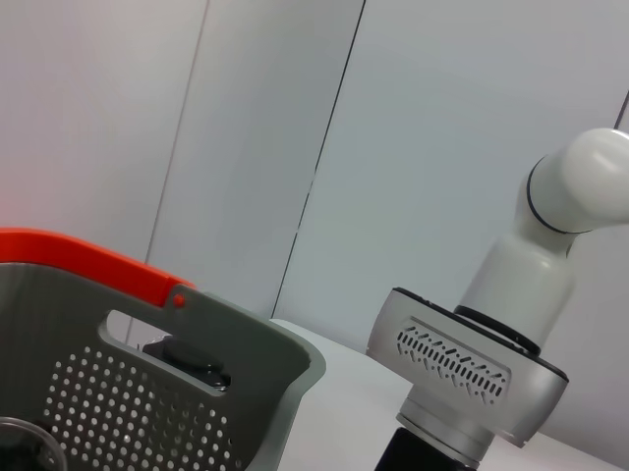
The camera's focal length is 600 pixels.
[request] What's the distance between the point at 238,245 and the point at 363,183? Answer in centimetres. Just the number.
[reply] 22.4
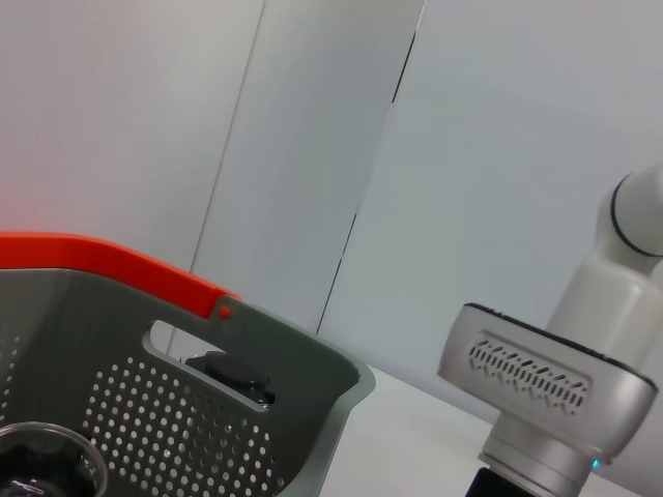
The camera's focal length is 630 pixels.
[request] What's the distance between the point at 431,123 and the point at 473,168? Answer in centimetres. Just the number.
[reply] 8.7
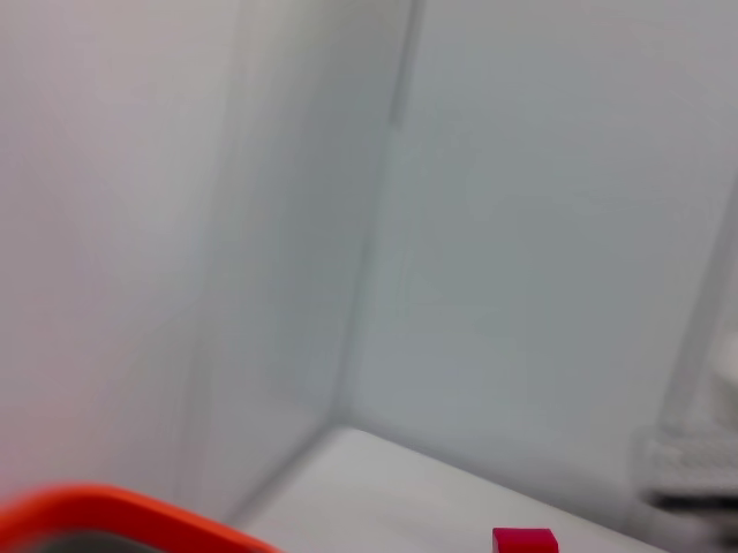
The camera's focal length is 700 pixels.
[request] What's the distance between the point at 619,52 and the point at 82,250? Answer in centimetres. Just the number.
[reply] 57.4
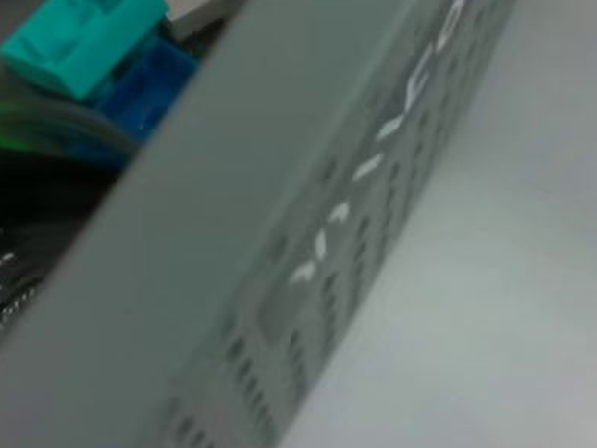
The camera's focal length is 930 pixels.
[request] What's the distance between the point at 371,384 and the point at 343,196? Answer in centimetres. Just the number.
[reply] 10.5
